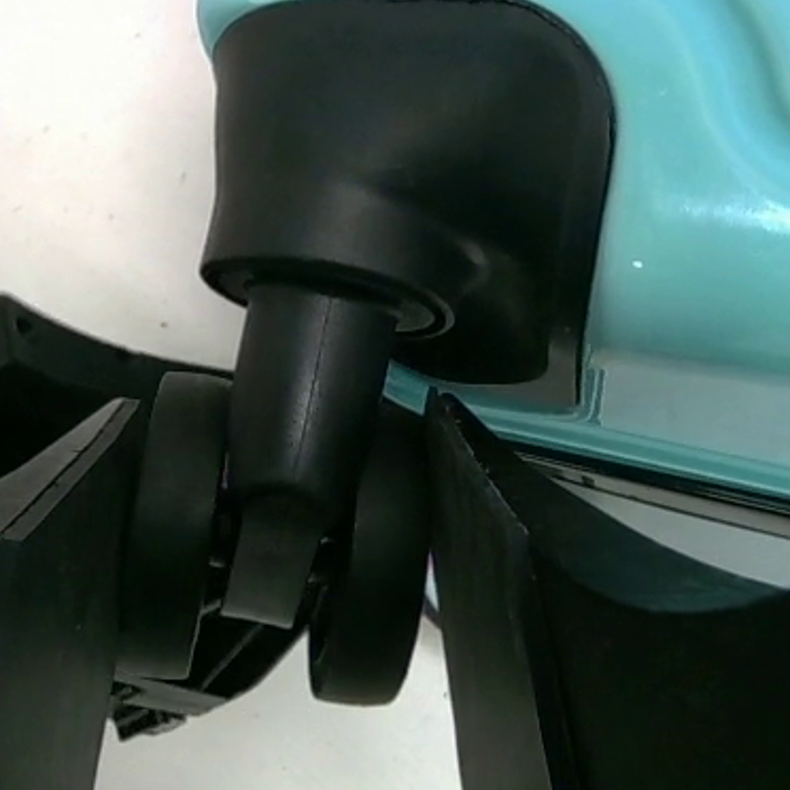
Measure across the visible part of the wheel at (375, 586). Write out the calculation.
Actual size ≈ 4.8 cm
Edges: (344, 704), (420, 418)
Size in pixels = √((420 - 344)² + (704 - 418)²) = 296 px
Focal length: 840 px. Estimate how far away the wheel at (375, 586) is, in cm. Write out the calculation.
Depth = focal length · actual size / size in pixels = 840 · 4.8 / 296 = 13.6 cm
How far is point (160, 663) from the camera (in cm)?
13.2
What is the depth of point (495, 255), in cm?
12.5
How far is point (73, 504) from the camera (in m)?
0.104
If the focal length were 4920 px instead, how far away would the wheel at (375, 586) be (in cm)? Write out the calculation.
Depth = focal length · actual size / size in pixels = 4920 · 4.8 / 296 = 79.8 cm
